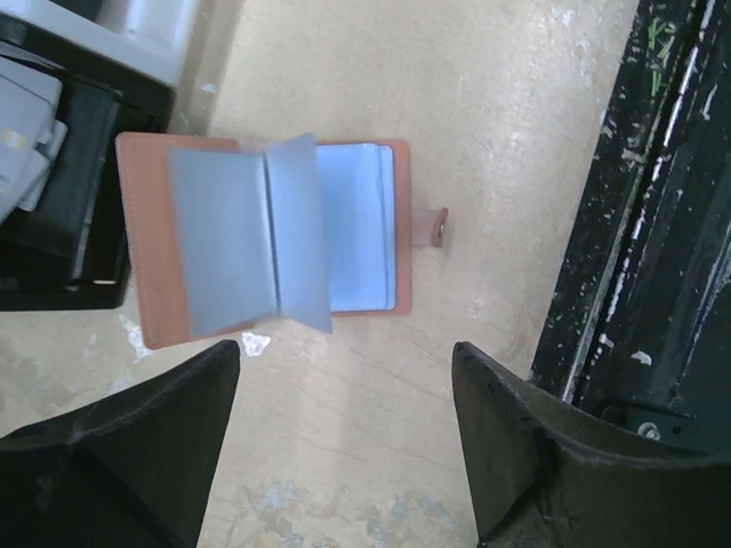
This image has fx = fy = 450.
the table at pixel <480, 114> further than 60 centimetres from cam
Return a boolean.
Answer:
false
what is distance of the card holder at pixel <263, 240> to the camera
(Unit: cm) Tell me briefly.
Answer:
Roughly 25.0 centimetres.
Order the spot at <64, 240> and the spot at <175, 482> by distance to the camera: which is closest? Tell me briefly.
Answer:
That's the spot at <175, 482>.
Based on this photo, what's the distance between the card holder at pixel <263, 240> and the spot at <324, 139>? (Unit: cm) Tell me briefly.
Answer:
Best guess: 6.8 centimetres.
